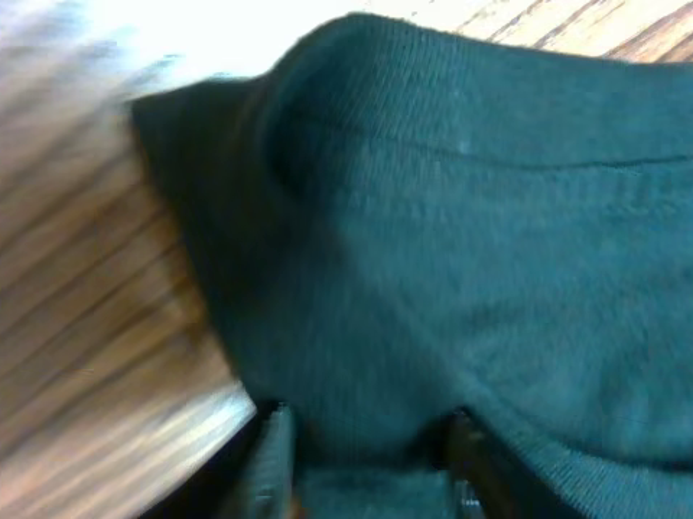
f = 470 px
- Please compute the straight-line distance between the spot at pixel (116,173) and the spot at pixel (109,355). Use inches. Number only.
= 1.4
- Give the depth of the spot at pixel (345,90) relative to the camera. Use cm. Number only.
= 9.4
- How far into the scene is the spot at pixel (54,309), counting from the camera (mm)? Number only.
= 92
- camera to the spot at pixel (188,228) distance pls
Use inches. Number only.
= 3.7
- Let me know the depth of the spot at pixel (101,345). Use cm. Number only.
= 9.6
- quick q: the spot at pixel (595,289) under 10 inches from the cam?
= Yes.
